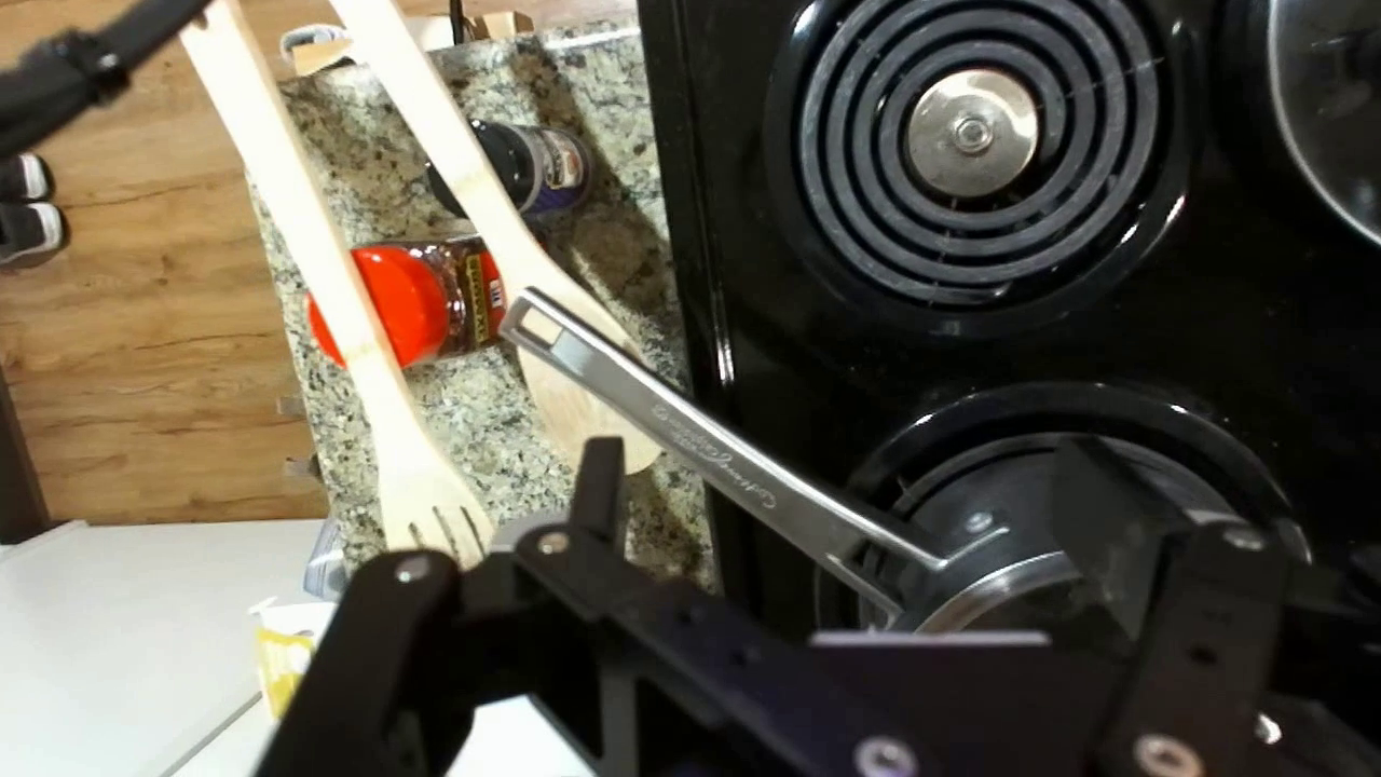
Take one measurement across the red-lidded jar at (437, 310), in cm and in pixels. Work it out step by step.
True size ≈ 5.2 cm
Edge pixels: (421, 242), (448, 357)
Size in pixels = √((448 - 421)² + (357 - 242)²) = 118 px
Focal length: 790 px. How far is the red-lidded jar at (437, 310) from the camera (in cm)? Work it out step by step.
Distance from the camera = focal length × true size / size in pixels = 790 × 5.2 / 118 = 34.8 cm
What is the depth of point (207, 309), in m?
1.58
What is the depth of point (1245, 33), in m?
0.31
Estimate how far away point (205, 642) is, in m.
1.15
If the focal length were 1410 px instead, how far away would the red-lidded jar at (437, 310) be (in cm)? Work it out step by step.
Distance from the camera = focal length × true size / size in pixels = 1410 × 5.2 / 118 = 62.1 cm
